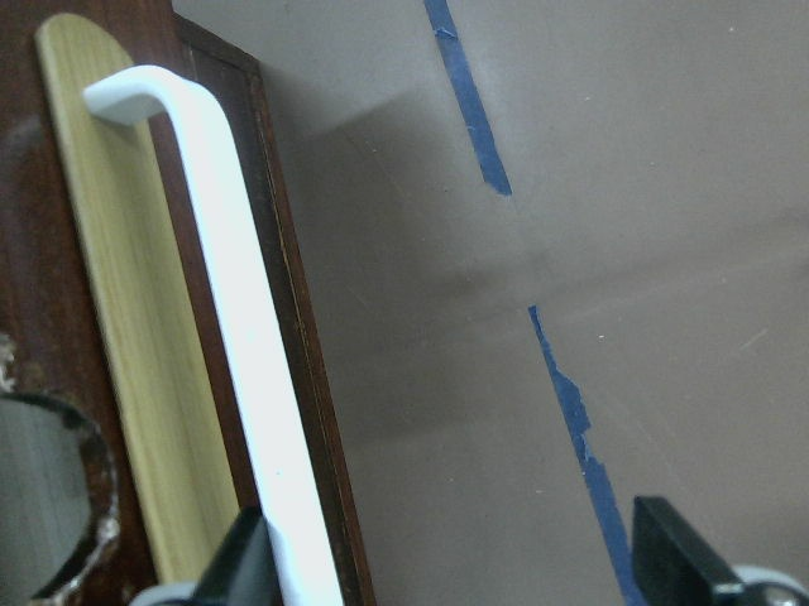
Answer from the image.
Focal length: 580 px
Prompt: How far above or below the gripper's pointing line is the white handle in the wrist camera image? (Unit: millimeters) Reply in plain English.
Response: Looking through the wrist camera, the vertical separation between the gripper's forward line and the white handle is 116 mm up.

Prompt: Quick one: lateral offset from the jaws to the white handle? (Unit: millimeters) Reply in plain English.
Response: The lateral move that lines the hand up with the white handle is 86 mm left.

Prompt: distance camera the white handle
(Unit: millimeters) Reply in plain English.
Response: The estimated depth of the white handle from the camera is 158 mm.

